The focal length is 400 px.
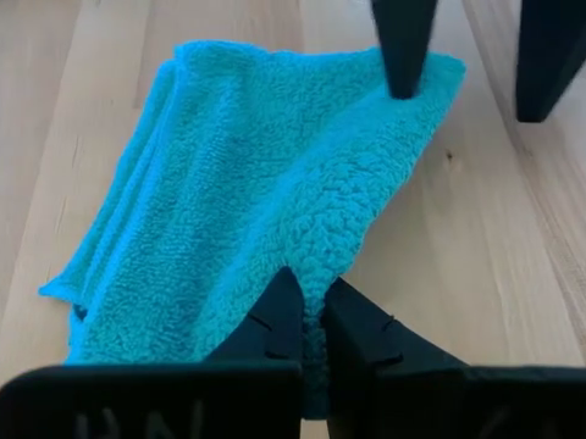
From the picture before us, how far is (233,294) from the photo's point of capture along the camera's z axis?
0.415 ft

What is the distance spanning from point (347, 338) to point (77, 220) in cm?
16.3

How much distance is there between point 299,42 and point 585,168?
159 mm

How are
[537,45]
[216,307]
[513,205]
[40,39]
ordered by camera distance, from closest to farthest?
[216,307], [537,45], [513,205], [40,39]

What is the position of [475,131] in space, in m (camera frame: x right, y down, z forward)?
(0.089, -0.043, 0.198)

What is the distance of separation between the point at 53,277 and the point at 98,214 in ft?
0.12

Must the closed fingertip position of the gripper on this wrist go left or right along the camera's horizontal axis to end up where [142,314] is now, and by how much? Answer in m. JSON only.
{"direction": "left", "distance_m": 0.060}

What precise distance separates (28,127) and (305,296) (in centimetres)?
20.5

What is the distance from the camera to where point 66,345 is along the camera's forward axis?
0.16 metres

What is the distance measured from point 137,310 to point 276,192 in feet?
0.23

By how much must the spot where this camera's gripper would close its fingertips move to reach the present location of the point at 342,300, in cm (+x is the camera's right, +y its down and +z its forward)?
(0.6, -0.3, -2.6)

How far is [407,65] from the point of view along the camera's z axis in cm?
13.9

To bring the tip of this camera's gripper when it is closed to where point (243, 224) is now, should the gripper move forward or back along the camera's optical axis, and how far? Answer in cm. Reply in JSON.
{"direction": "forward", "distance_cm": 5.0}

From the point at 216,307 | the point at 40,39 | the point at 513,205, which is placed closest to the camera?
the point at 216,307

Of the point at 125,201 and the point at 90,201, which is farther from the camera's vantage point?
the point at 90,201

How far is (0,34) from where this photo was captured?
24.6cm

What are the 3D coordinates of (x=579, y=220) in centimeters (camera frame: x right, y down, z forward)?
(12.3, 0.0, 17.7)

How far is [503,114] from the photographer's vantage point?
0.20 metres

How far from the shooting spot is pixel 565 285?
0.539 feet

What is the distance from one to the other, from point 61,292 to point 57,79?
13.9 cm

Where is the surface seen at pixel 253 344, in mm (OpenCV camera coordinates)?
(-7, 20, 64)

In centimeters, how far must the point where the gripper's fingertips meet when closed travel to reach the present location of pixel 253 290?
1.7

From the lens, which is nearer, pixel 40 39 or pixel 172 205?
pixel 172 205

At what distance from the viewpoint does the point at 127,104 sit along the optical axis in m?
0.21

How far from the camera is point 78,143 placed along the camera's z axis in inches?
8.06

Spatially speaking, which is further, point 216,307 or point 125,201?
point 125,201

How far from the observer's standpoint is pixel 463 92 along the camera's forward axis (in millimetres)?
209
